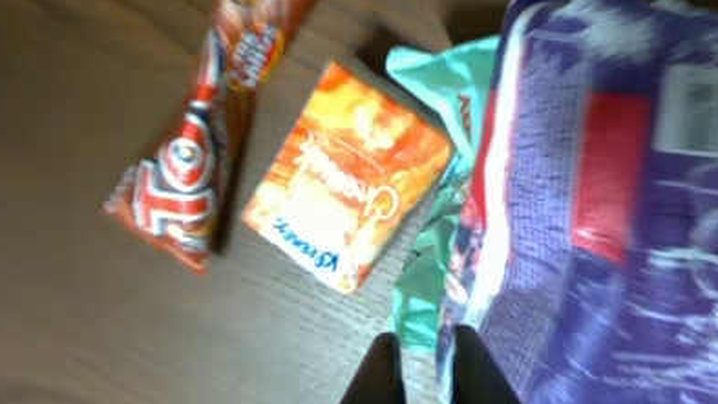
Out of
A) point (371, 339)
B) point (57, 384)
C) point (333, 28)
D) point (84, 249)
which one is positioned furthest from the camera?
point (57, 384)

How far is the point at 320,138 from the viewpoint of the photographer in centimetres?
21.0

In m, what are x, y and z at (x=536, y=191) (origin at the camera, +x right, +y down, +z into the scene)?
(0.042, -0.003, 0.136)

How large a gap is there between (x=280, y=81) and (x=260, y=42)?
23 mm

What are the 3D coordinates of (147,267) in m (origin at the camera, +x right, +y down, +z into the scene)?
(-0.098, 0.030, 0.288)

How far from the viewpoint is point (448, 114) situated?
184mm

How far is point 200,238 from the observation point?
25.0 centimetres

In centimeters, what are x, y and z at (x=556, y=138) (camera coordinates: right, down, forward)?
(4.5, -1.5, 13.1)

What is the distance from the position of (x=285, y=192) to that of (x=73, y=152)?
12.5 centimetres

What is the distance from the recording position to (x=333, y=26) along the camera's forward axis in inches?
8.97

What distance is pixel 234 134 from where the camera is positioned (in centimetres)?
24.3

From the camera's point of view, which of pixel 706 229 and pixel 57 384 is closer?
pixel 706 229

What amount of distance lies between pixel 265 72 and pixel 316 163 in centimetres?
5.1

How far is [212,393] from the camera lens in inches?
11.63

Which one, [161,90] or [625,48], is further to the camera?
[161,90]

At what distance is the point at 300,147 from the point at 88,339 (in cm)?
17.4

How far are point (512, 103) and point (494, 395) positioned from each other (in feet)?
0.261

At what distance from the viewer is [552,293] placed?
0.459 ft

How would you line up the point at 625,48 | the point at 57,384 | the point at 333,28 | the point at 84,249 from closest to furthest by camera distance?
the point at 625,48 < the point at 333,28 < the point at 84,249 < the point at 57,384

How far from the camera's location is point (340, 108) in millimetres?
205

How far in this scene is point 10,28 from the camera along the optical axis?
0.278 meters

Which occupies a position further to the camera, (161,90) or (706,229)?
(161,90)

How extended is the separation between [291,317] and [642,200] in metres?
0.177
